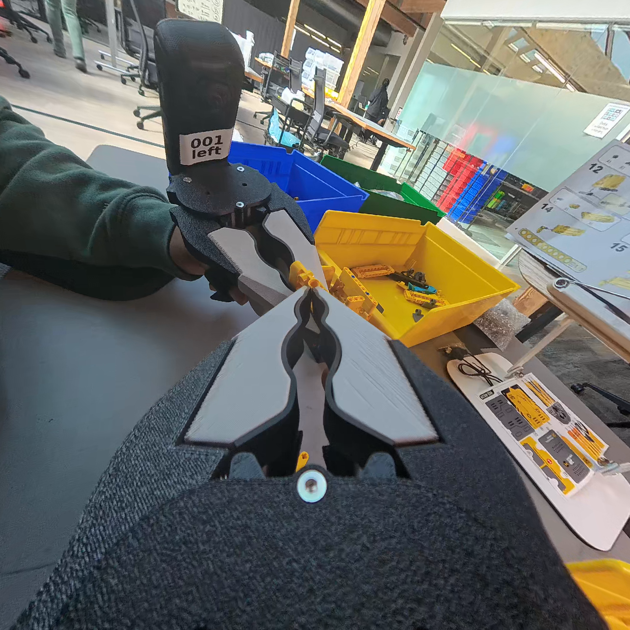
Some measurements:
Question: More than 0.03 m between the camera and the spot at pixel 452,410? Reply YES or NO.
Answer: YES.

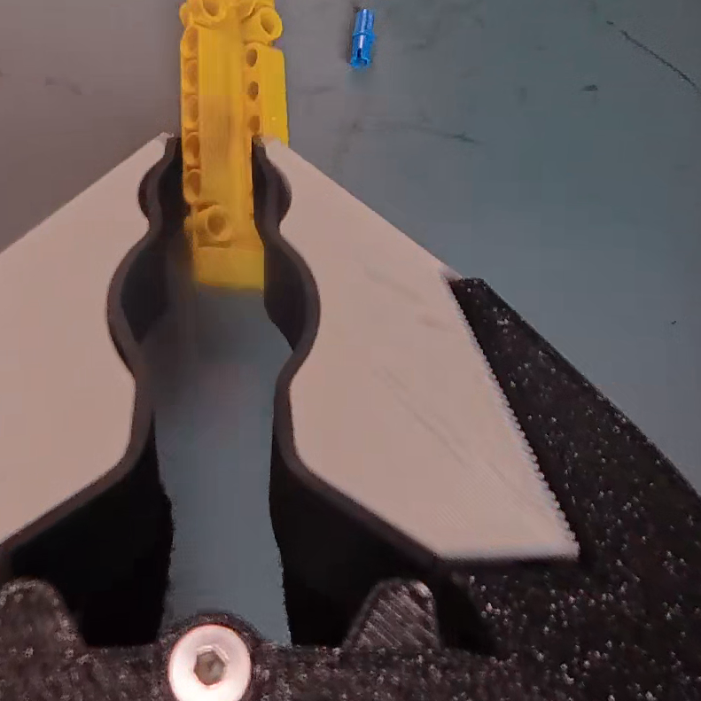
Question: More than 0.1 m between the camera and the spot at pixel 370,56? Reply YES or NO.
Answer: YES.

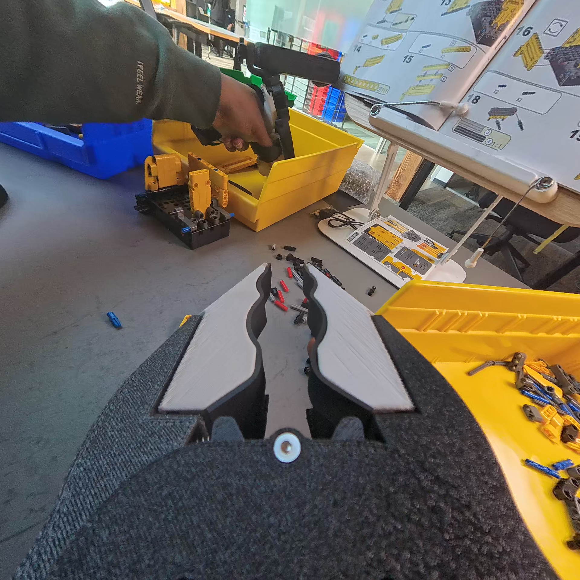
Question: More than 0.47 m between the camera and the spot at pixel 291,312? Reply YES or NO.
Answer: NO.

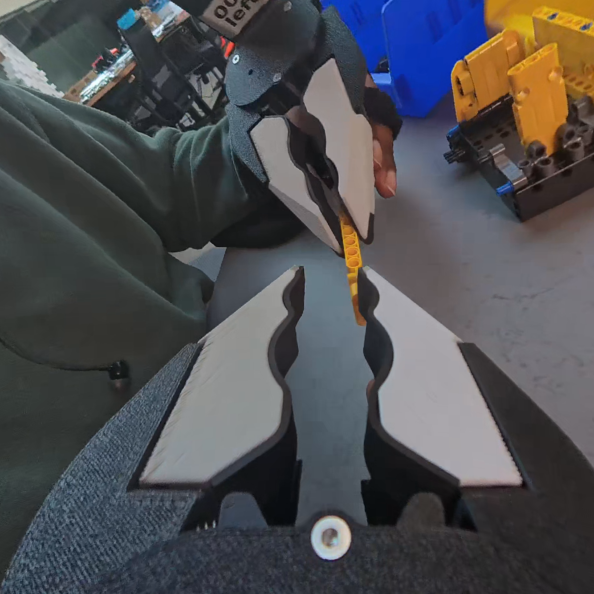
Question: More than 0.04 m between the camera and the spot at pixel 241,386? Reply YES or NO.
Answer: YES.

